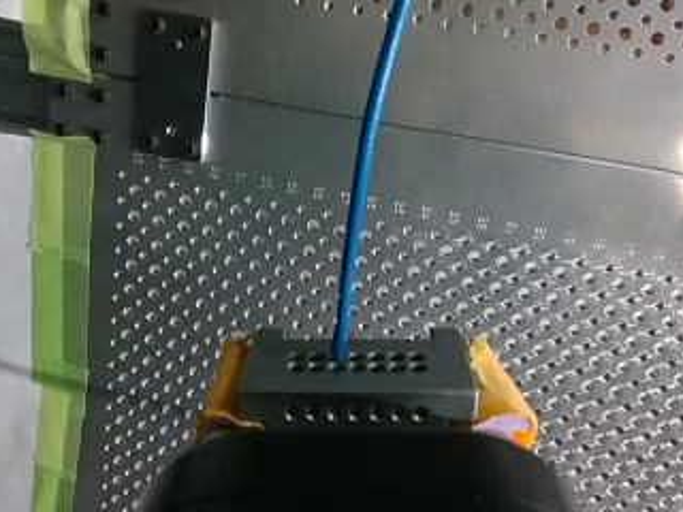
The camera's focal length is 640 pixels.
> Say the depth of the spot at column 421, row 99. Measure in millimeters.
441 millimeters
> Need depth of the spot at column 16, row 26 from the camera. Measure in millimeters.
478 millimeters
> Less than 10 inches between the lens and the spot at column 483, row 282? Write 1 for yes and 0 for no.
0
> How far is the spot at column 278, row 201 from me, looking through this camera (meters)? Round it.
0.48 meters
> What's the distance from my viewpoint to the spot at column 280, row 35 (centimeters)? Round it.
45 centimeters
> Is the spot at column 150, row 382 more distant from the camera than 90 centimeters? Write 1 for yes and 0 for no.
0
